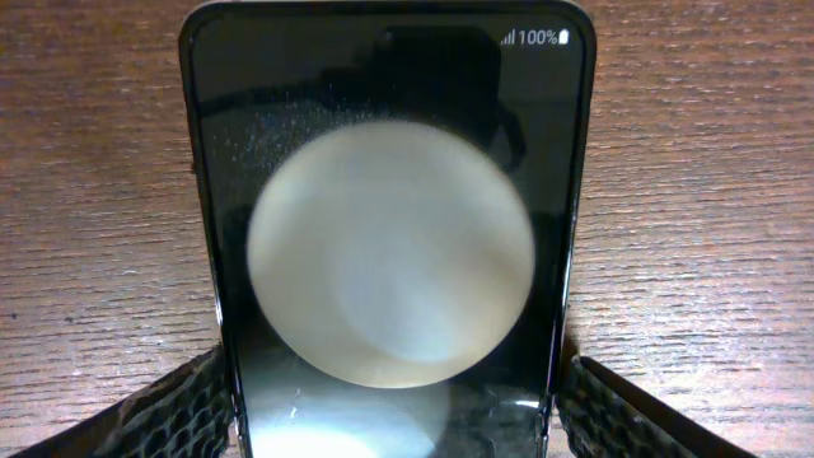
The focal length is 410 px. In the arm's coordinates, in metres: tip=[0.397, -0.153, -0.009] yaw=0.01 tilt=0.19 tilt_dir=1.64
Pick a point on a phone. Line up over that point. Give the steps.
Phone: pixel (300, 69)
Going straight down, the gripper lands at: (403, 375)
Offset right in the picture ≈ -0.018 m
Offset up in the picture ≈ 0.066 m
Picture right, in the arm's axes = (cos(yaw), sin(yaw)) = (cos(0.01), sin(0.01)) = (1.000, 0.010)
Picture up, in the arm's axes = (-sin(yaw), cos(yaw)) = (-0.010, 1.000)
Move = offset right × picture right + offset up × picture up = -0.018 × (1.000, 0.010) + 0.066 × (-0.010, 1.000) = (-0.019, 0.066) m
Goal = tip + move = (0.397, -0.153) + (-0.019, 0.066) = (0.378, -0.087) m
Length of the move = √((-0.019)² + 0.066²) = 0.069 m
Lined up already (within 0.02 m)? 0.069 ≥ 0.02, so no
